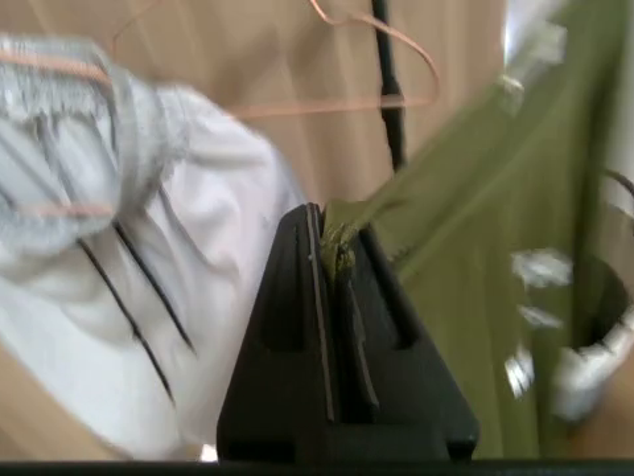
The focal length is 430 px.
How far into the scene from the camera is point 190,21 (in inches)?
25.73

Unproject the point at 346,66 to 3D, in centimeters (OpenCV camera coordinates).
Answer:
(5.6, -34.9, 88.9)

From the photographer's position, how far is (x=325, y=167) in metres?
0.94

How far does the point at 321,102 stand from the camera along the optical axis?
2.875ft

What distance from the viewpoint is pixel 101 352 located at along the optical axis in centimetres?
48.7

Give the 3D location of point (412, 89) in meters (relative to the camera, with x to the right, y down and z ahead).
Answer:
(0.224, -0.357, 1.057)

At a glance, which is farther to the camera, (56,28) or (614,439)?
(614,439)

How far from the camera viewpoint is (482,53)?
1.19 metres

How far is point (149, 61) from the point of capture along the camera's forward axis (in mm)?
629

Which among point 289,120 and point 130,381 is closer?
point 130,381

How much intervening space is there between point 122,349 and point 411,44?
0.88m

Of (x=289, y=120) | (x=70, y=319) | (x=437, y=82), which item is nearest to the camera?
(x=70, y=319)

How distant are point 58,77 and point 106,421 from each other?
1.323ft

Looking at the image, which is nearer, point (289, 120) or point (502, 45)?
point (289, 120)

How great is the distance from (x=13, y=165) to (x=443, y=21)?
100.4 centimetres

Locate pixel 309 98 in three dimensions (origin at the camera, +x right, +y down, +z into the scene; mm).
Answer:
(-19, -275, 854)

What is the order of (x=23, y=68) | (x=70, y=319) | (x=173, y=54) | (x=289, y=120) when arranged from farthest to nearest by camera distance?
(x=289, y=120), (x=173, y=54), (x=70, y=319), (x=23, y=68)

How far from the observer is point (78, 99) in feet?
1.00

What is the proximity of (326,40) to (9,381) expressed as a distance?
2.643ft

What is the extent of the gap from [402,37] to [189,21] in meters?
0.51

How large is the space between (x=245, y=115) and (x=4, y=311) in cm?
49.1

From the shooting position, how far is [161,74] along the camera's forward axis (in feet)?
2.13

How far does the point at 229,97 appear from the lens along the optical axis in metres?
0.74
